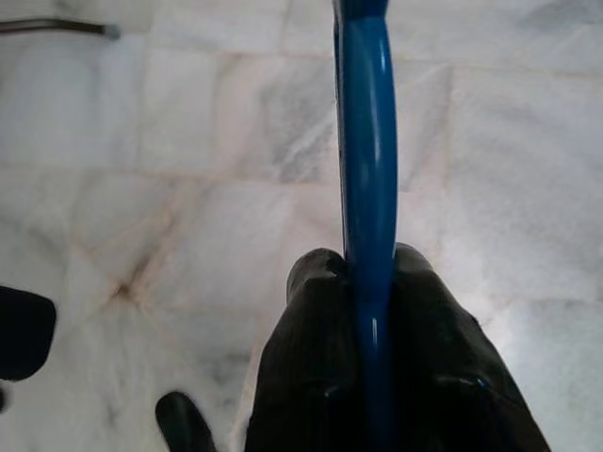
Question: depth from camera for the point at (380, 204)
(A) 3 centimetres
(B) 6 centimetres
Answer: (B) 6 centimetres

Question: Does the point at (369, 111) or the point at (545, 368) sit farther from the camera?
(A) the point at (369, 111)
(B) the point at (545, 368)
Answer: (B) the point at (545, 368)

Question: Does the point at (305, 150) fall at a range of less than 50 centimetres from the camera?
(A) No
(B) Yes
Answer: (A) No

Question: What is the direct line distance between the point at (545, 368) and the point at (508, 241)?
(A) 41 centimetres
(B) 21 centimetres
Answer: (B) 21 centimetres

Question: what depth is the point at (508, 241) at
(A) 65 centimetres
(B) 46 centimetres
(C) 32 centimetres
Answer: (A) 65 centimetres

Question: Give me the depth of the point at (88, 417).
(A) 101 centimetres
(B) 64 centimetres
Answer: (B) 64 centimetres

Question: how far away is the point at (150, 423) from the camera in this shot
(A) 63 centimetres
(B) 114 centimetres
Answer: (A) 63 centimetres

